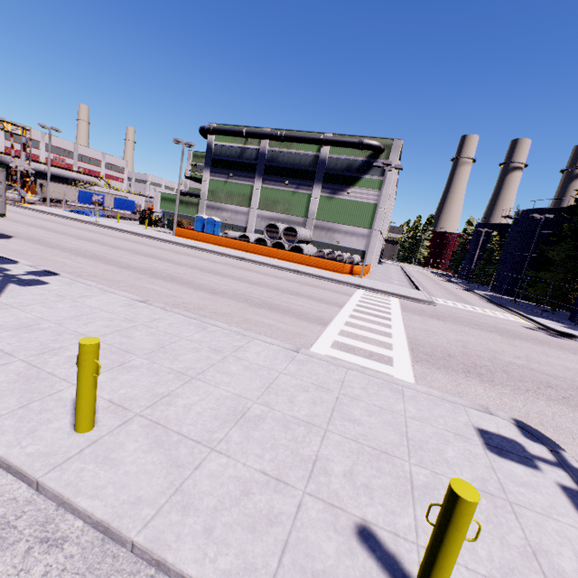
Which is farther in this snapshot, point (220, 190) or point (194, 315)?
point (220, 190)

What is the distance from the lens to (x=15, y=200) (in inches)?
1475

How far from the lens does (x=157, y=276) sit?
43.8 feet

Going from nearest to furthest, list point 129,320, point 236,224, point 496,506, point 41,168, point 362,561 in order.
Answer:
point 362,561 → point 496,506 → point 129,320 → point 236,224 → point 41,168

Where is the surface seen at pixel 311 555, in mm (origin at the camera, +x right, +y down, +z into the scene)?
(207, 2502, 2709)

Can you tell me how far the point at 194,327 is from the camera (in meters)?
7.59

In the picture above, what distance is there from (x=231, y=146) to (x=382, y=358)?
125ft

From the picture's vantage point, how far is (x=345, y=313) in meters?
13.3

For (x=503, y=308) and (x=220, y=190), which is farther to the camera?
(x=220, y=190)

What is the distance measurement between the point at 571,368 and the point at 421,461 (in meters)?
11.8

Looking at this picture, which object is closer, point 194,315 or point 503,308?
point 194,315

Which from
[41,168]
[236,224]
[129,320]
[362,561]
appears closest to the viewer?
[362,561]

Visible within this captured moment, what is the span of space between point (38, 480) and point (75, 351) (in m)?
2.93

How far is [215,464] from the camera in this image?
3504 mm

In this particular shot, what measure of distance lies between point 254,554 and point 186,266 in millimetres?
16024

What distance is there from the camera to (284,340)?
8.58 m

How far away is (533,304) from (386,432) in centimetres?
4169

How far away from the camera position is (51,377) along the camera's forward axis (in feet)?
14.8

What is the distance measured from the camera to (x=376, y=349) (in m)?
9.41

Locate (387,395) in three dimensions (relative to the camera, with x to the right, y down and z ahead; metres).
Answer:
(2.06, 2.21, 6.01)

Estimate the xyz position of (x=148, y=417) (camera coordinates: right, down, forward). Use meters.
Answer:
(-1.97, 1.81, 4.06)

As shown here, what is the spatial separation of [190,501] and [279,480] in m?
1.03

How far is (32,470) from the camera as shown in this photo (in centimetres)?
301
